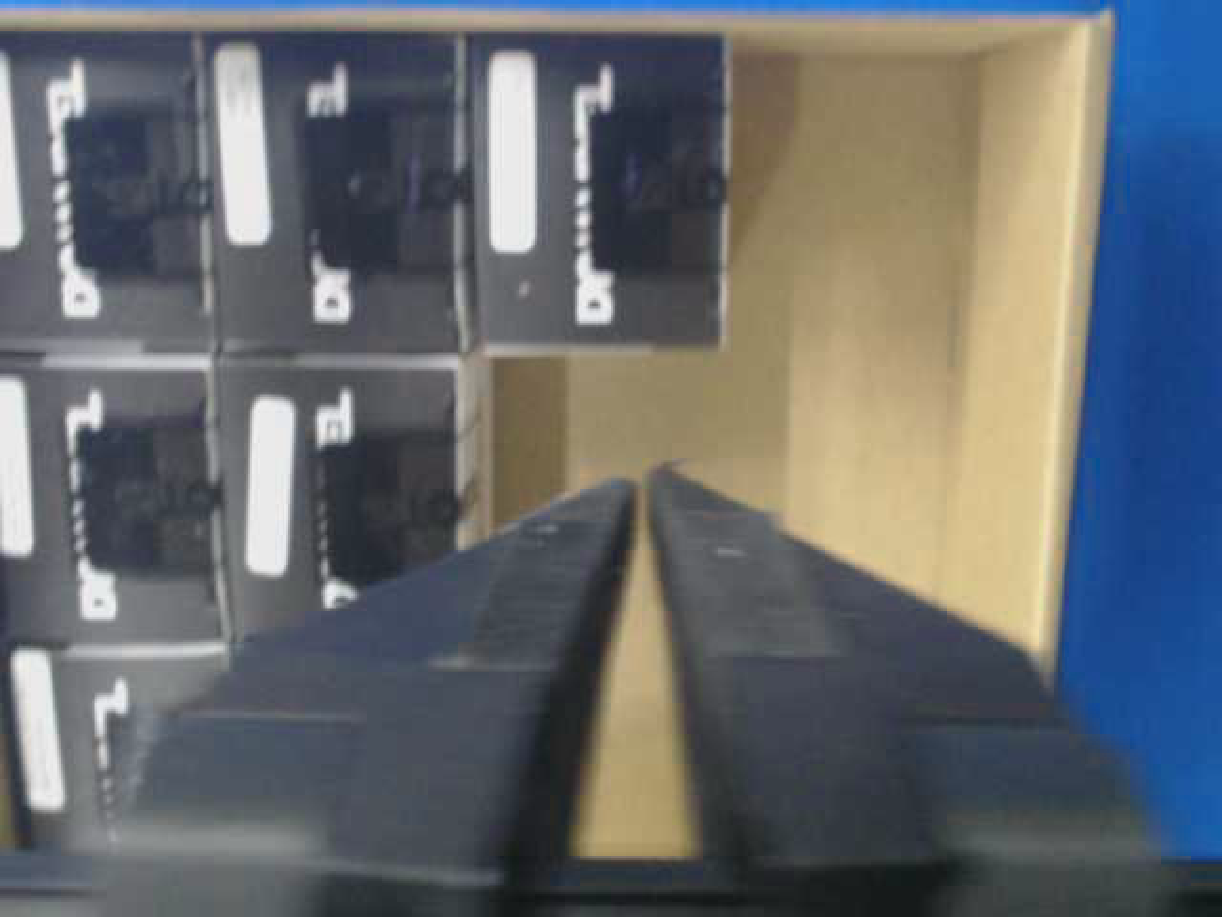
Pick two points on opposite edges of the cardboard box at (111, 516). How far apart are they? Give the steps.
True size: about 5.9 cm
Opposite edges: (111, 362), (111, 642)
Apparent size = 642 - 362 = 280 px
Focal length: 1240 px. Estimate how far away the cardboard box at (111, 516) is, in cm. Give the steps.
Depth = focal length * true size / apparent size = 1240 * 5.9 / 280 = 26.1 cm
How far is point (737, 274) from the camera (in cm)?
29.2
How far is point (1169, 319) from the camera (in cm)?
29.1
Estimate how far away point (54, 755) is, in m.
0.266
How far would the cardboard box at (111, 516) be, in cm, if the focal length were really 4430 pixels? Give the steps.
Depth = focal length * true size / apparent size = 4430 * 5.9 / 280 = 93.3 cm
